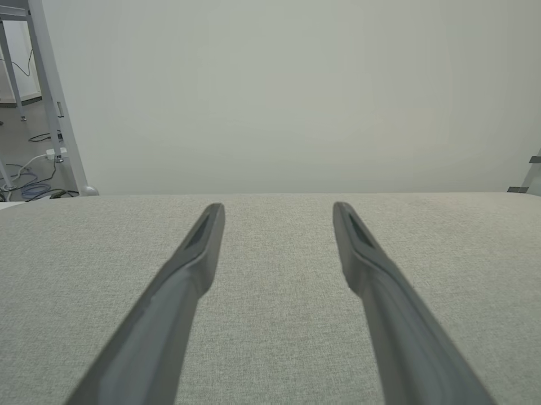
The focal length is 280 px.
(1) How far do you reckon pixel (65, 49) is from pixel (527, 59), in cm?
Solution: 100 centimeters.
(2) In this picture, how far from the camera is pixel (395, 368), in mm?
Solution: 59 millimeters.
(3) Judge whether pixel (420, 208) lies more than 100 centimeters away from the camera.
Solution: No.
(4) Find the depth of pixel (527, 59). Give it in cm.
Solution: 58 centimeters.
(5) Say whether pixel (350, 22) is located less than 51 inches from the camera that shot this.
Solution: Yes.
